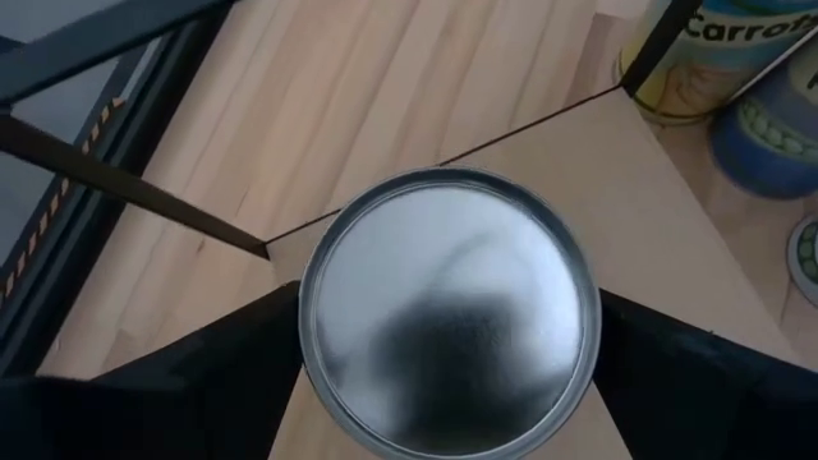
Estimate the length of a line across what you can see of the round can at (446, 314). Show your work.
Physical size ≈ 6.6 cm
Edge pixels: (300, 314), (600, 314)
Size in pixels = 600 - 300 = 300 px
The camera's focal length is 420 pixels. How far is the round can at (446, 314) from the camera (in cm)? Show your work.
Depth = focal length * physical size / size in pixels = 420 * 6.6 / 300 = 9.2 cm
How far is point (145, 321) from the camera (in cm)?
25.3
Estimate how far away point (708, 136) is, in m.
0.241
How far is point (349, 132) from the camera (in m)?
0.267
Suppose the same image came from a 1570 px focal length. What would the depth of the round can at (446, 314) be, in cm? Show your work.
Depth = focal length * physical size / size in pixels = 1570 * 6.6 / 300 = 34.5 cm
